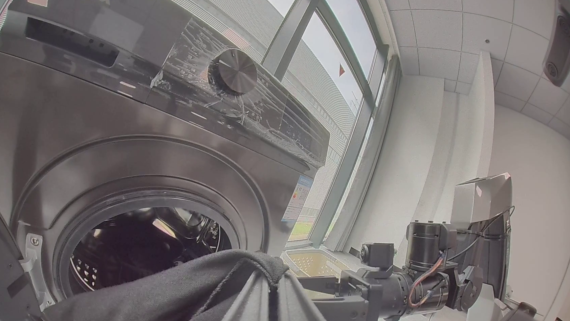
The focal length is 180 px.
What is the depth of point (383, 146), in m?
2.093
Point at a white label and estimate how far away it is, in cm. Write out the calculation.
Location: (302, 188)
Endpoints: (289, 220), (307, 177)
Span in the image = √((307 − 289)² + (220 − 177)²) = 47 px
Physical span ≈ 11.1 cm
Distance from the camera = focal length × physical span ÷ span in the image = 180 × 11.1 ÷ 47 = 42.5 cm
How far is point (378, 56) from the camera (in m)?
1.828
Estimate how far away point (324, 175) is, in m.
1.838
